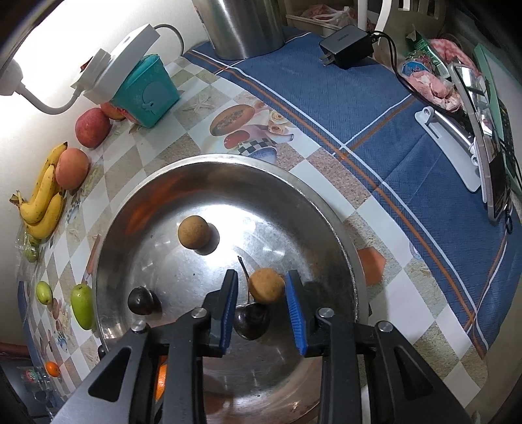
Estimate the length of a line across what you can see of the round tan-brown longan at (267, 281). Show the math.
True size ≈ 2.2 cm
Opposite edges: (267, 267), (267, 304)
Apparent size = 304 − 267 = 37 px
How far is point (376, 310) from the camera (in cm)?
12.2
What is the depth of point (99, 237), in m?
0.195
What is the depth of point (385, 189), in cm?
14.5
